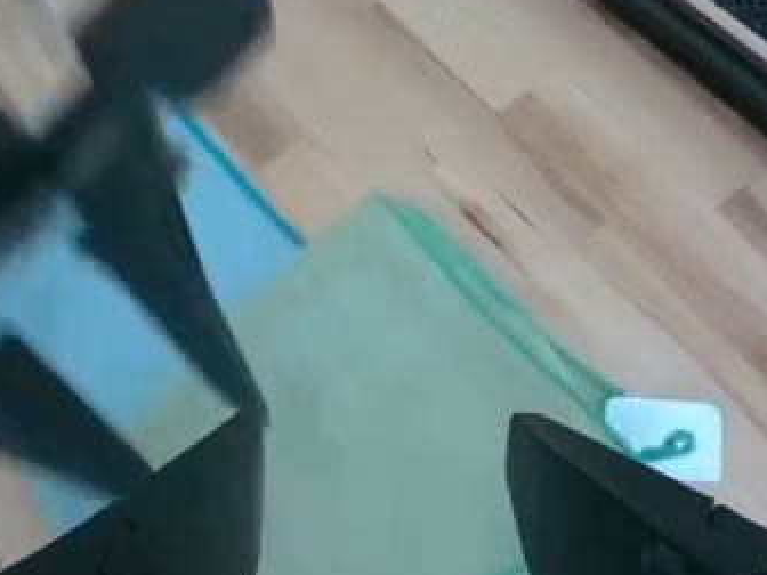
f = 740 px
how far left or right do the fingers have to go to be in line with the green towel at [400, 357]
Tell me briefly.
It comes to 32mm right.

Along the approach axis only, how far from the fingertips to the white tag at [656, 423]? Tell me briefly.
Approximately 203mm.

What distance separates the green towel from the camera? Tell me briefly.
373mm or so.

